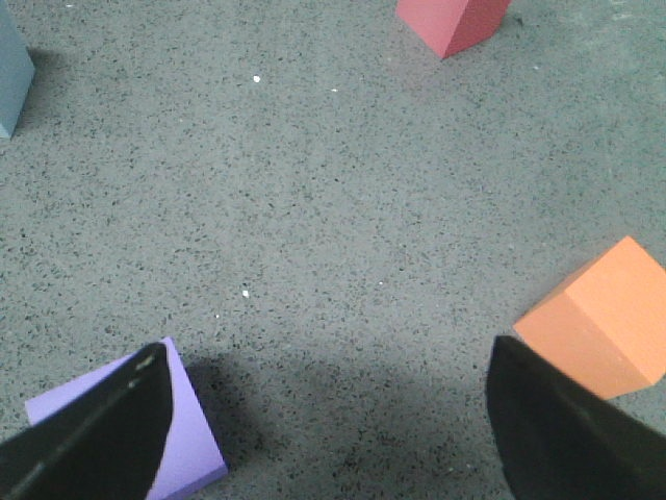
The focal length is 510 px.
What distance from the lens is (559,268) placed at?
34.7 cm

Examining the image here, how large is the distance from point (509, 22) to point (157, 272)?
0.367 metres

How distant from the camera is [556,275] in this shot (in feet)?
1.128

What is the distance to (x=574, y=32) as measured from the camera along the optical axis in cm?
46.3

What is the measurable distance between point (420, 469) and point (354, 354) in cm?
6.9

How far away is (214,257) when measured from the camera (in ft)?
1.022

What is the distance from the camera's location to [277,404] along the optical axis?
0.915ft

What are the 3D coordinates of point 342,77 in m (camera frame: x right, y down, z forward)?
(0.010, -0.123, 0.395)

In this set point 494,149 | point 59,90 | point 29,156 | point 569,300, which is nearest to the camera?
point 569,300

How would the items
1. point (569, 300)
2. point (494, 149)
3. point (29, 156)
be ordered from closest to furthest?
point (569, 300), point (29, 156), point (494, 149)

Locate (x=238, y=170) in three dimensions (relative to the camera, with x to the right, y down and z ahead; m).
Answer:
(-0.061, -0.045, 0.342)

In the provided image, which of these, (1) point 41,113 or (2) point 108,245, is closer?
(2) point 108,245

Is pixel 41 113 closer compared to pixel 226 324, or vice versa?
pixel 226 324

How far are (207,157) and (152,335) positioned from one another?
123mm

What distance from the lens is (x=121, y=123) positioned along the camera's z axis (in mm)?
344

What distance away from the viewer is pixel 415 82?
40.4 cm

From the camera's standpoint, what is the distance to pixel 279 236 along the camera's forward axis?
0.324 meters

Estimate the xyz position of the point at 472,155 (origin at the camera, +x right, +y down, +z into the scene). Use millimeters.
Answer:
(106, -61, 380)

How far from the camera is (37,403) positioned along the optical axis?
0.208 meters

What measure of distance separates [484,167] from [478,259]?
7.7cm

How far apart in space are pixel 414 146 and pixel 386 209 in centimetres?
6.1

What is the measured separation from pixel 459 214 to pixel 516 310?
0.074m

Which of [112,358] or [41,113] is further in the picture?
[41,113]
